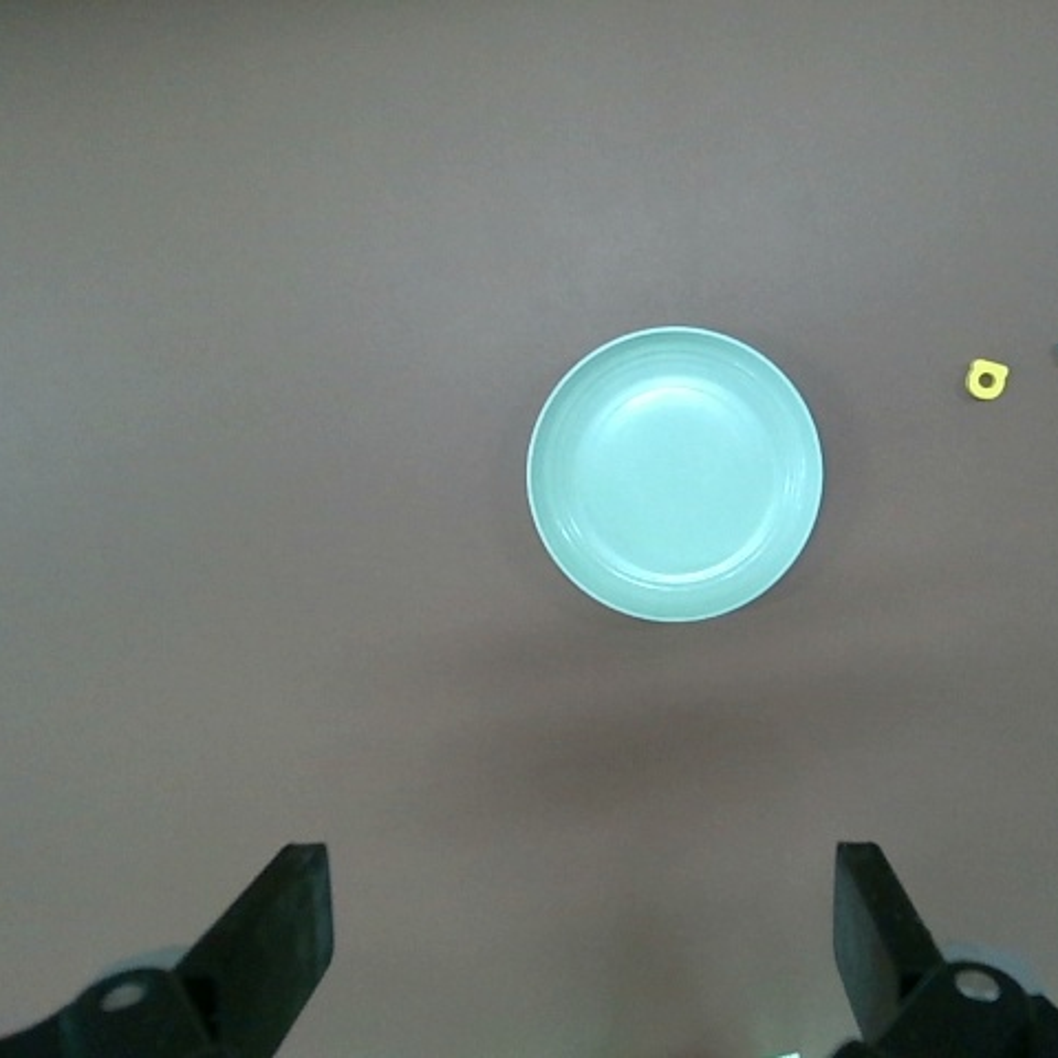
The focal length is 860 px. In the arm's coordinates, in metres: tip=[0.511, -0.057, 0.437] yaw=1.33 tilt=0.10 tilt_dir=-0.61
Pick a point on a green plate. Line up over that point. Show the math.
Green plate: pixel (673, 474)
Going straight down, the gripper lands at: (647, 513)
Offset right in the image ≈ 0.018 m
Offset up in the image ≈ 0.026 m
Image right, in the arm's axes = (cos(yaw), sin(yaw)) = (cos(1.33), sin(1.33)) = (0.238, 0.971)
Image up, in the arm's axes = (-sin(yaw), cos(yaw)) = (-0.971, 0.238)
Move = offset right × image right + offset up × image up = 0.018 × (0.238, 0.971) + 0.026 × (-0.971, 0.238) = (-0.021, 0.024) m
Goal = tip + move = (0.511, -0.057) + (-0.021, 0.024) = (0.490, -0.033) m
Length of the move = √((-0.021)² + 0.024²) = 0.032 m
Already lined up (within 0.02 m)? 0.032 ≥ 0.02, so no
